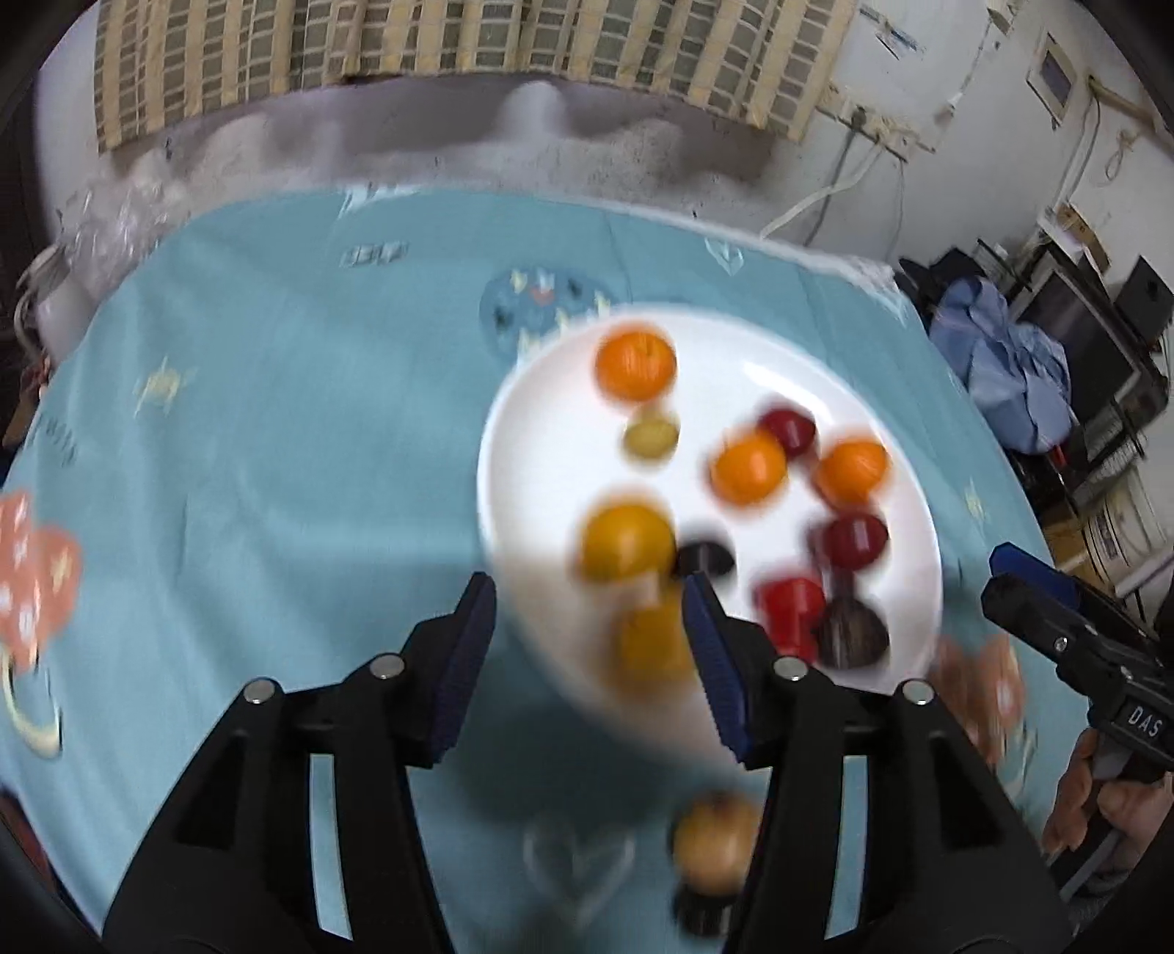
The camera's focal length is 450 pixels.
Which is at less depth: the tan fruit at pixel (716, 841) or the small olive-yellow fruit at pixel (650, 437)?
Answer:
Between the tan fruit at pixel (716, 841) and the small olive-yellow fruit at pixel (650, 437), the one that comes first in depth is the tan fruit.
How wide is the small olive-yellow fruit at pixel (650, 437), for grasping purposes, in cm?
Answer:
Measured across, the small olive-yellow fruit at pixel (650, 437) comes to 2.5 cm.
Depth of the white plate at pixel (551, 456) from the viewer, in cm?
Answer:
The range from the camera to the white plate at pixel (551, 456) is 21.4 cm.
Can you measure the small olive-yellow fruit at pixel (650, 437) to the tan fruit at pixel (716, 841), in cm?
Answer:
As the crow flies, the small olive-yellow fruit at pixel (650, 437) to the tan fruit at pixel (716, 841) is 18.1 cm.
